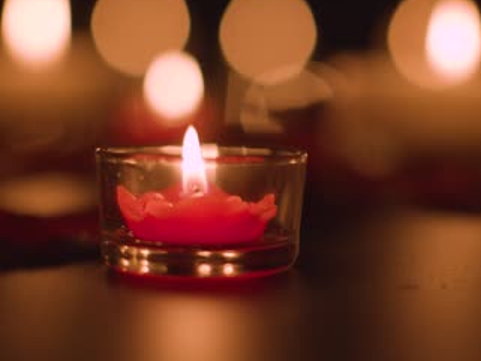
<question>What is the depth value of the glass base, in centimeters? Answer in a sentence.</question>
<answer>The glass base has a depth from the camera of 45.6 centimetres.</answer>
<question>How far back from the lens is the red candle at (195,208), in centimeters? Answer in a sentence.</question>
<answer>The red candle at (195,208) has a depth from the camera of 46.0 centimetres.</answer>
<question>What's the distance from my viewpoint to the glass candle holder at (201,213), in centimeters? Answer in a sentence.</question>
<answer>From the viewpoint of this photo, the glass candle holder at (201,213) is 46.0 centimetres away.</answer>
<question>what depth is the glass rim at
Measure in centimeters. Answer in a sentence.</question>
<answer>The camera sees the glass rim at a depth of 51.3 centimetres.</answer>
<question>What distance is the point at (144,226) from the camera at, in centimeters? Answer in a sentence.</question>
<answer>The distance from the camera to the point at (144,226) is 46.4 centimetres.</answer>
<question>How far away from the viewer does the point at (8,220) sit, in centimeters? Answer in a sentence.</question>
<answer>Relative to the camera, the point at (8,220) sits at a depth of 51.4 centimetres.</answer>
